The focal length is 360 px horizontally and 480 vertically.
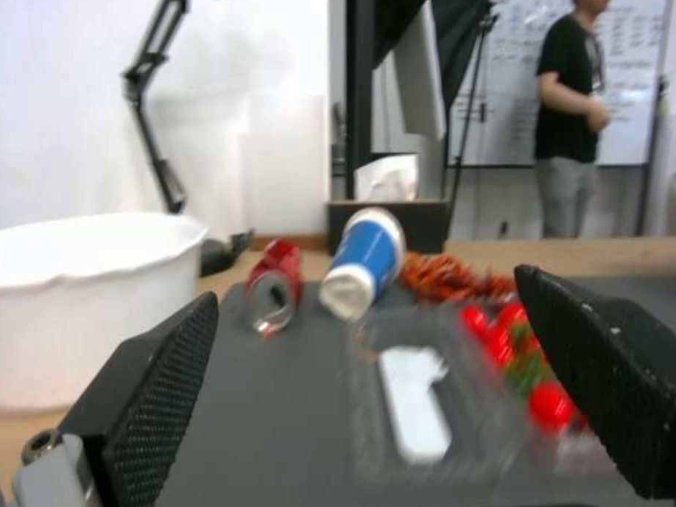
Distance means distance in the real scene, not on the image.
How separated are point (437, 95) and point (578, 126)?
3.783ft

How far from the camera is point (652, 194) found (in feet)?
8.416

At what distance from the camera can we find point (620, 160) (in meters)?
2.514

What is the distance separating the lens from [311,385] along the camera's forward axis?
13.01 inches

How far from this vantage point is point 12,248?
379mm

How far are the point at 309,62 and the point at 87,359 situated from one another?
1.979 ft

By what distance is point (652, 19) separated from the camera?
2.349 m

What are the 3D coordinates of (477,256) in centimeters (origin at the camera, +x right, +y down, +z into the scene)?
(27.7, 0.3, 71.0)

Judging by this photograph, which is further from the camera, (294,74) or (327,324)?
(294,74)

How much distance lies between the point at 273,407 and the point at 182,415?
21.6 centimetres

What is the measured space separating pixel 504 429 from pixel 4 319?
385mm

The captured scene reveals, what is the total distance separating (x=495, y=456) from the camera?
0.771 ft

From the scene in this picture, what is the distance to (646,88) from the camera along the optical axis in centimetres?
242.3

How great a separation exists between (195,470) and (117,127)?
28.18 inches

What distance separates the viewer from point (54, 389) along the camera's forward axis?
0.302m

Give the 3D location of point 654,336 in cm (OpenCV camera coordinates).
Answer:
(7.0, 1.4, 7.8)

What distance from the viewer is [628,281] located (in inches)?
21.84

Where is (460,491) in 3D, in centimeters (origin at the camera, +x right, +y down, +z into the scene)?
(7.9, 11.5, 22.8)

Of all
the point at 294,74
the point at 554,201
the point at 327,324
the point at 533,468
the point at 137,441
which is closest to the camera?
the point at 137,441

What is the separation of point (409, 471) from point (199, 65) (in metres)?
0.736

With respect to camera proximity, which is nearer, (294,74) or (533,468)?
(533,468)

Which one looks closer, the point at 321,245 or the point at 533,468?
the point at 533,468

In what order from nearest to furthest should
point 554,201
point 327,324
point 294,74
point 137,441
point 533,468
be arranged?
point 137,441 → point 533,468 → point 327,324 → point 294,74 → point 554,201
